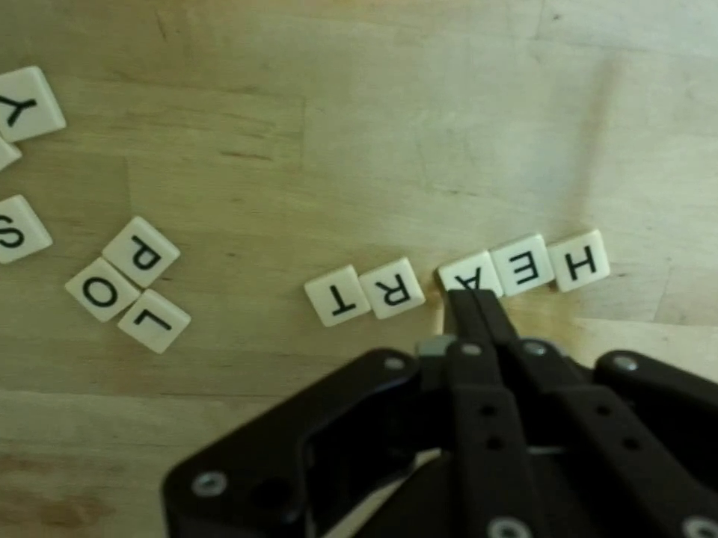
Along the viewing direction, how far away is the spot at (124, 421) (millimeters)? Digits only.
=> 219
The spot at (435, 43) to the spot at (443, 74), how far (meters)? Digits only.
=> 0.009
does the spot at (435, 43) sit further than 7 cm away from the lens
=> yes
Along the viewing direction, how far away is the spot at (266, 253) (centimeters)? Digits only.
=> 19.2
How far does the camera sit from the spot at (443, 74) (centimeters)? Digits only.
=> 17.0
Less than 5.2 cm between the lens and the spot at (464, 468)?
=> no
